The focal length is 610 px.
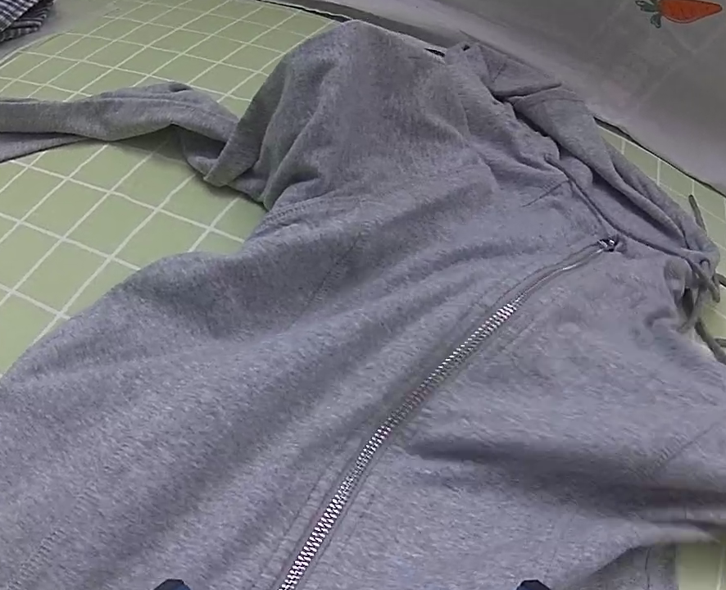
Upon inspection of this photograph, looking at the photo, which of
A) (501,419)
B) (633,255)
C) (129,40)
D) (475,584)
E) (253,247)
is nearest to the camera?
(475,584)

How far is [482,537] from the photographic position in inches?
9.85

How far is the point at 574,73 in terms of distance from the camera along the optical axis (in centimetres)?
55.4

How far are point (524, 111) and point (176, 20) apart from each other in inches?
13.61

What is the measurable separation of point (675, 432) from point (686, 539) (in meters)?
0.053

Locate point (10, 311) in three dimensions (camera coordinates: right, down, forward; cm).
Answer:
(-19.3, 0.0, 29.8)

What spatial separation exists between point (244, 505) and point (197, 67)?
396 millimetres

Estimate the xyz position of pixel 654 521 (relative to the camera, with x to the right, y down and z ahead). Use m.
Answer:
(0.141, 0.101, 0.253)

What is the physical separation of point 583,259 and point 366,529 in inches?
9.04

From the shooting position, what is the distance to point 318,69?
34.9cm

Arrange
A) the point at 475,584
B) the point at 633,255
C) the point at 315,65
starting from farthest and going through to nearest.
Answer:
the point at 633,255 → the point at 315,65 → the point at 475,584

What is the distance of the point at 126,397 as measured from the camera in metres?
0.249

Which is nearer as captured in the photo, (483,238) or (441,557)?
(441,557)

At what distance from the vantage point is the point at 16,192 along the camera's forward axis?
0.362 meters

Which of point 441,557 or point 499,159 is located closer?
point 441,557

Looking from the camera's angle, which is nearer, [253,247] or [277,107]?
[253,247]

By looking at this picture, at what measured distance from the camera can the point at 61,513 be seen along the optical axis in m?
0.208

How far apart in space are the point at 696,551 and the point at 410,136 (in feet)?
0.947

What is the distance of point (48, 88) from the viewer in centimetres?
45.2

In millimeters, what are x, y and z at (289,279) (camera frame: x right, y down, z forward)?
(-37, -8, 307)

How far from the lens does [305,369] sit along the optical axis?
27.8 cm

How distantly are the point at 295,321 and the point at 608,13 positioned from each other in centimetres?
42.5

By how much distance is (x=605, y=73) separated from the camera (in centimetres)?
54.3
